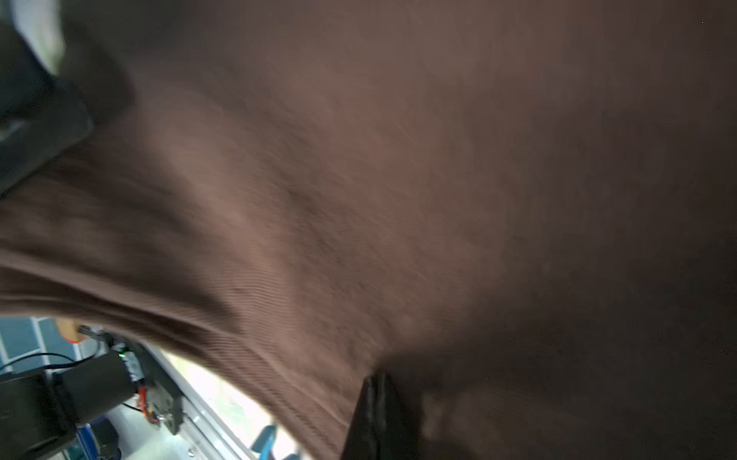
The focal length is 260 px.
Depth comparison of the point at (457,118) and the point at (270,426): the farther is the point at (270,426).
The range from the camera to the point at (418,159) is 7.8 centimetres.
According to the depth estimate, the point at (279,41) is 8.6 centimetres from the camera.
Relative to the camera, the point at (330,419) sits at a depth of 11.2 centimetres.
